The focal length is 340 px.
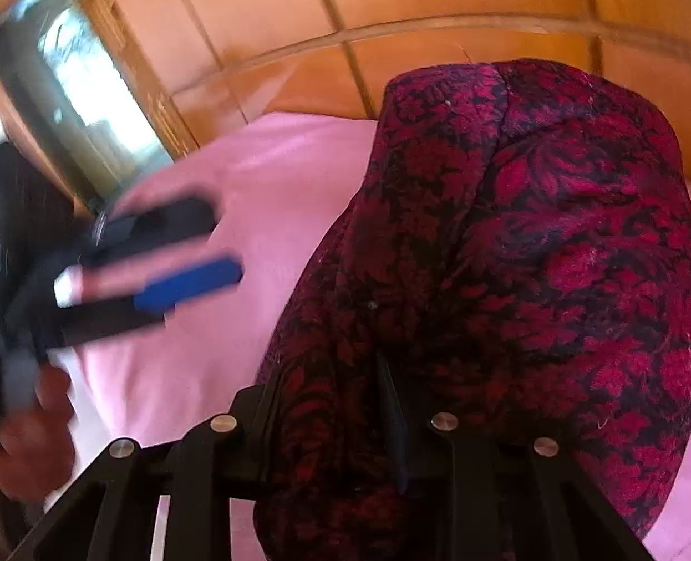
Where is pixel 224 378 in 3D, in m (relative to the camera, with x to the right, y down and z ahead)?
(-0.102, 0.083, 0.271)

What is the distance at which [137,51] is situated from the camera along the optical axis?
68.4 centimetres

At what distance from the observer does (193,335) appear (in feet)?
1.026

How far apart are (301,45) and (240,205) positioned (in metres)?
0.333

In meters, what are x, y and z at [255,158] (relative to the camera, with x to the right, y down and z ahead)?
(-0.152, -0.208, 0.544)

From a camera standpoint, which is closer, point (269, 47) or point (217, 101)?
point (269, 47)

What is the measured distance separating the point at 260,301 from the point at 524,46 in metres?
0.448

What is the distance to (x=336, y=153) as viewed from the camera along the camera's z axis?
1.494 ft

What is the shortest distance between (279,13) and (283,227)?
427 mm

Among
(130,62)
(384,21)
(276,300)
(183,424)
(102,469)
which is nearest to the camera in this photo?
(102,469)

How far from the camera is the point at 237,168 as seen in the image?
540mm

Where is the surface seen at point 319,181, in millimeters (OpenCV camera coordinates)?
(-33, -124, 419)

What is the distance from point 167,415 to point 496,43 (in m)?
0.569

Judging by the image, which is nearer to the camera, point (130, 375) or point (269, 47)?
point (130, 375)

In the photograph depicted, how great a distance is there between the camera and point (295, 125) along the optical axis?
1.909 ft

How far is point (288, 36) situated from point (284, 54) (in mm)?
42

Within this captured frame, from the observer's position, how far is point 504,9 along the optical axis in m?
0.294

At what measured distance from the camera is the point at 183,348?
30.6cm

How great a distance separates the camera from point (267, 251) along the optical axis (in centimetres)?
36.0

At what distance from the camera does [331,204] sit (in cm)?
37.6

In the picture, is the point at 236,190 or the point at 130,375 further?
the point at 236,190

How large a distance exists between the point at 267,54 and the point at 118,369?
60.7 centimetres

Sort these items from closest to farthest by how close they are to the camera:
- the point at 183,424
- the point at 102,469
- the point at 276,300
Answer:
the point at 102,469
the point at 183,424
the point at 276,300
